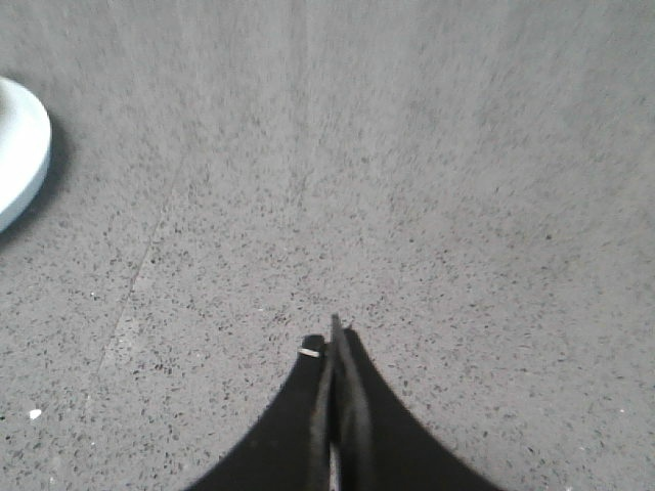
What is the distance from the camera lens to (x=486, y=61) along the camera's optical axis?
0.430 metres

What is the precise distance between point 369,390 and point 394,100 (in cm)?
33.7

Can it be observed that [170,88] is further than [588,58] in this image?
No

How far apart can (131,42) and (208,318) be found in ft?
0.959

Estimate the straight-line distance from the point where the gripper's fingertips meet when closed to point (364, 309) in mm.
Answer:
158

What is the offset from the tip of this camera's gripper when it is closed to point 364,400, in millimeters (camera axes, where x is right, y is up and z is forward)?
(4, 4, -33)

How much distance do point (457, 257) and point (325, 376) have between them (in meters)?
0.220

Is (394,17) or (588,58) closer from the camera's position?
(588,58)

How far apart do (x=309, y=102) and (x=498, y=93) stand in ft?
0.494

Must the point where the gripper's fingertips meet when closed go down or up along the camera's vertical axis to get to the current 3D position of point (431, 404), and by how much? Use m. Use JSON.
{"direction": "down", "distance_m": 0.049}

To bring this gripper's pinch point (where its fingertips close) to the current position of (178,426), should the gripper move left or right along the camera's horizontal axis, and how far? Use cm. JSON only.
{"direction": "left", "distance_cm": 6.9}

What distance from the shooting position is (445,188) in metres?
0.333

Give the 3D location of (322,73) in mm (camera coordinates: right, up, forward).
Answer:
(-1, 132, 416)

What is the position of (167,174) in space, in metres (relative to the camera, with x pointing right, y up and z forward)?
(-0.105, 0.039, 0.337)

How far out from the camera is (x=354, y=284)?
28.3cm

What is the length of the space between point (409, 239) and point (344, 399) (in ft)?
0.741

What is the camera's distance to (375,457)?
6.8 centimetres

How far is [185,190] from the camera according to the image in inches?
12.89

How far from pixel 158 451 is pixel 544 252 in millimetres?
234

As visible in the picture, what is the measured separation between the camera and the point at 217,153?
1.152 feet

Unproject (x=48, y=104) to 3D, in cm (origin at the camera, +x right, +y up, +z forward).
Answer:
(-20.8, 9.7, 38.3)

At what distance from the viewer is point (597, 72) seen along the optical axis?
0.422m

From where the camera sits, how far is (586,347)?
26.0 cm

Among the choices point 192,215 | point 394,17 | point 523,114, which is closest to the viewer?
point 192,215

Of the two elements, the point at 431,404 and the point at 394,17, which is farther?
the point at 394,17

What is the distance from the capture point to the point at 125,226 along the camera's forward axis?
308 millimetres

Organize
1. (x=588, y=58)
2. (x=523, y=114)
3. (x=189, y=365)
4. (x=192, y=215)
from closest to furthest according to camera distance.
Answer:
(x=189, y=365)
(x=192, y=215)
(x=523, y=114)
(x=588, y=58)
